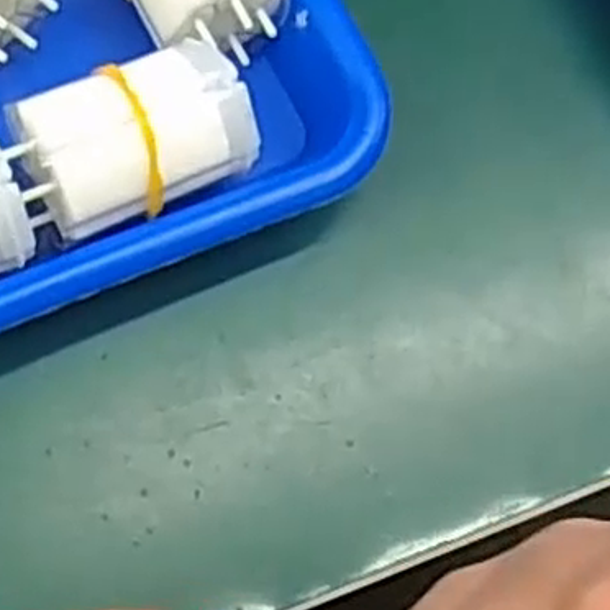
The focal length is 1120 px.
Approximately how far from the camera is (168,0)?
297 mm

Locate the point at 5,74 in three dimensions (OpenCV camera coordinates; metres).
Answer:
(-0.085, -0.066, 0.309)

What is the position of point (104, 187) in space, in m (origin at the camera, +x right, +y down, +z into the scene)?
(-0.050, -0.029, 0.274)

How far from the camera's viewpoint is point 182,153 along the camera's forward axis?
28.2 cm

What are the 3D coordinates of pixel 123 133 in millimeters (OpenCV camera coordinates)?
(-45, -42, 271)

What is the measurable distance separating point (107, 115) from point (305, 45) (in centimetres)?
7.2

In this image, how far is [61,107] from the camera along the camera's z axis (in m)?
0.272

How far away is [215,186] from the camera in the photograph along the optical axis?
0.295 m

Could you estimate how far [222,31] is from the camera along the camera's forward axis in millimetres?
305

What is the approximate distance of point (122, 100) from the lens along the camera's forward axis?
27.2 centimetres

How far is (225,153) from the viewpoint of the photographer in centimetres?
28.7

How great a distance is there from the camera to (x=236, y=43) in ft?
1.040

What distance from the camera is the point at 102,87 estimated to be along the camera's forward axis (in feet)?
0.907
